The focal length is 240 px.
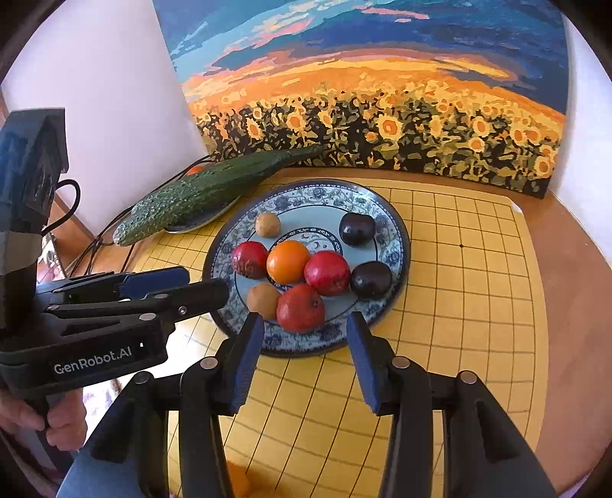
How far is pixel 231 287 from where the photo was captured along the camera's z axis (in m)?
0.194

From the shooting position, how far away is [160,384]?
2.50 inches

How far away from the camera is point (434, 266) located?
0.557ft

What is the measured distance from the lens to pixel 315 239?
0.208 metres

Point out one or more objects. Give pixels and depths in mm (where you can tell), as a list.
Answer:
- wooden tabletop (569, 306)
- orange (288, 261): 167 mm
- yellow grid mat (458, 306): 146 mm
- blue-patterned plate (386, 214): 191 mm

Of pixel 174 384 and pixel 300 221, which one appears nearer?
pixel 174 384

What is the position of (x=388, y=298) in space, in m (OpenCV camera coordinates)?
(0.053, 0.027, 0.147)

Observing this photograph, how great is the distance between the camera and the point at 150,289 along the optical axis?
0.459ft

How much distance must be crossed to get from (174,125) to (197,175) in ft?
0.571

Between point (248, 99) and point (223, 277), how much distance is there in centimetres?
21.9

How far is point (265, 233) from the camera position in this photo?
20.8cm

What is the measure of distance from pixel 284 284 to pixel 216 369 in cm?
10.5

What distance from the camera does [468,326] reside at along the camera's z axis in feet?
0.444

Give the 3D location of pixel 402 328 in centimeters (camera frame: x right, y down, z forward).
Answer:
(6.6, 5.0, 15.0)

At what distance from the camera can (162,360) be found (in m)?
0.069

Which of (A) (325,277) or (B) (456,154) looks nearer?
(A) (325,277)

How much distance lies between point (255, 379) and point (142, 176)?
42.5cm
